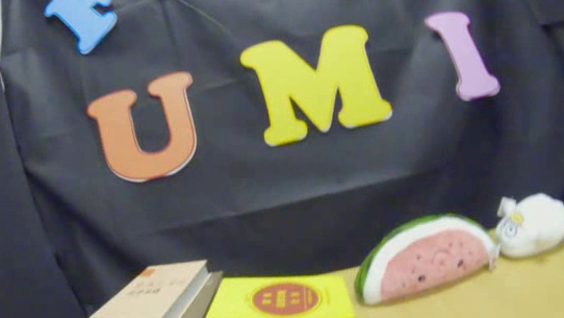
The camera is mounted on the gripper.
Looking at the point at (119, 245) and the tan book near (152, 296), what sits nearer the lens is the tan book near (152, 296).
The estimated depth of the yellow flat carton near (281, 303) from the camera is 57.1 centimeters.
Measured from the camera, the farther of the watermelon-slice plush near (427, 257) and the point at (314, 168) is the point at (314, 168).
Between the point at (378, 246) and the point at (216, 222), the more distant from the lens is the point at (216, 222).
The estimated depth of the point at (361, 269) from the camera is 63.8 centimeters.
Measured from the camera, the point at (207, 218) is 90.9 centimeters away.
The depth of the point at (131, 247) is 91.7 centimeters.
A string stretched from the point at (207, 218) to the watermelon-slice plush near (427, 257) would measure 59.5 centimeters.
